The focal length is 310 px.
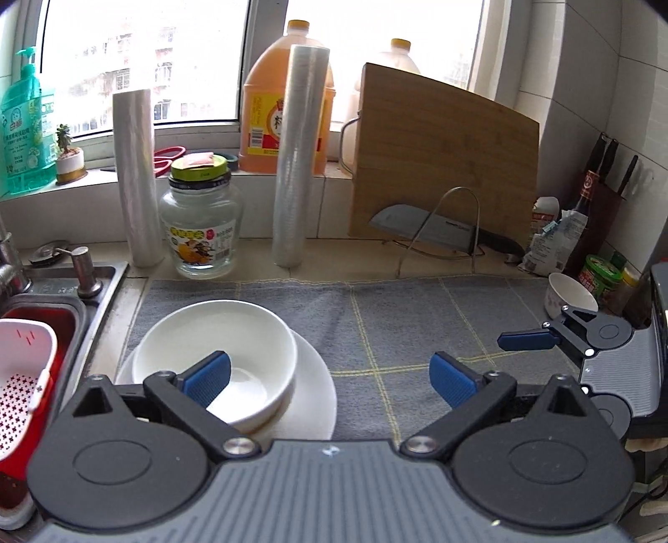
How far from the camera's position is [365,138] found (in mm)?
392

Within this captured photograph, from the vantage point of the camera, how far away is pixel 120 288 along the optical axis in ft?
1.173

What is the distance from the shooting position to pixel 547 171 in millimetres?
536

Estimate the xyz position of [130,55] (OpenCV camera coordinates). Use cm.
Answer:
(-37.9, -42.4, 37.7)

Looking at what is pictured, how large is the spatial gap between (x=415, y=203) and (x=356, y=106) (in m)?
0.176

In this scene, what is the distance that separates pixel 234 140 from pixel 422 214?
1.166 feet

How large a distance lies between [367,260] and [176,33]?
55.4 centimetres

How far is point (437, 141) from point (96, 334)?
20.70 inches

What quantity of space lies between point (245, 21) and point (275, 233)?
400 mm

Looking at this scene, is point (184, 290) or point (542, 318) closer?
point (184, 290)

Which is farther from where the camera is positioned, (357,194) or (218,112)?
(218,112)

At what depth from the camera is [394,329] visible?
1.229ft

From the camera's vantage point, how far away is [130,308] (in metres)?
0.334

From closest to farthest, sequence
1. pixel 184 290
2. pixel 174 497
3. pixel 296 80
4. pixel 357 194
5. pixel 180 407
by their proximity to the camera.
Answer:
1. pixel 174 497
2. pixel 180 407
3. pixel 296 80
4. pixel 184 290
5. pixel 357 194

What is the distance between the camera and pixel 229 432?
0.063 m

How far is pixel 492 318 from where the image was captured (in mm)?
417

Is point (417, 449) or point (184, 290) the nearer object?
point (417, 449)

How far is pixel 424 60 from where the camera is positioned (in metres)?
0.531

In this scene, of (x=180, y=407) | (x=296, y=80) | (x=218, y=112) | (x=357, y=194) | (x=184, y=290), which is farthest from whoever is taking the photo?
(x=218, y=112)

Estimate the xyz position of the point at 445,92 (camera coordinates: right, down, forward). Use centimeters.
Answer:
(17.5, -28.7, 39.0)

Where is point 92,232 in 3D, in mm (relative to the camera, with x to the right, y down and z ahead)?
(-414, -83, 421)

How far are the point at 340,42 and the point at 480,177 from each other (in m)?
0.346

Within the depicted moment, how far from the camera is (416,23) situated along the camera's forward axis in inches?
18.51
